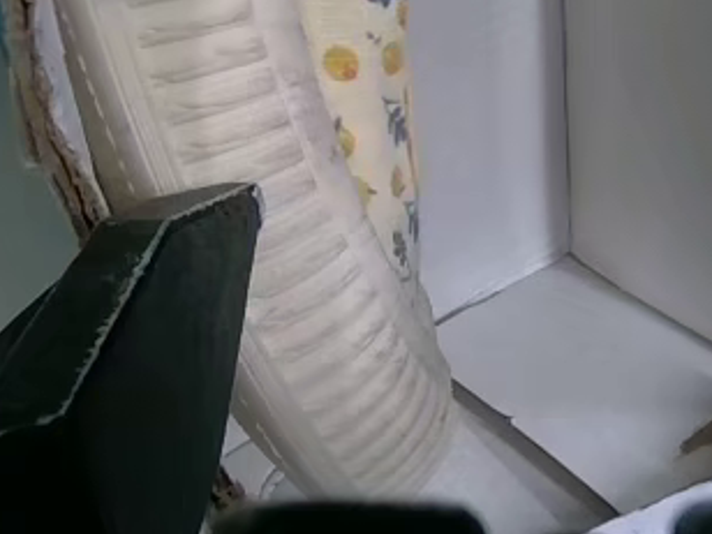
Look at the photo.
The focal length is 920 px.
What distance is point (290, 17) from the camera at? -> Looks like 11.0 centimetres.
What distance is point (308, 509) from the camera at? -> Looks like 5.3 centimetres.
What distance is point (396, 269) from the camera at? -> Looks like 13.0 centimetres.
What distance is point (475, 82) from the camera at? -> Looks like 21.0 centimetres.
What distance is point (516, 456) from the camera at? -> Looks like 20.4 centimetres.
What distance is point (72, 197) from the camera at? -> Looks like 10.5 centimetres.
